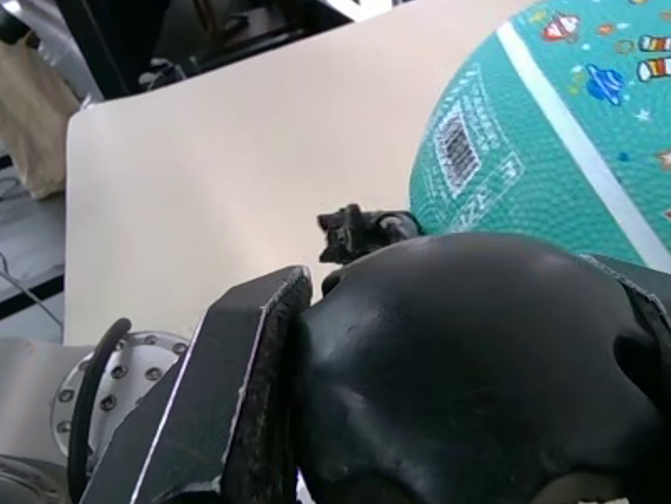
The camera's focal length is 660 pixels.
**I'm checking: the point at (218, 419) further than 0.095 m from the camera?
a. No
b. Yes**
a.

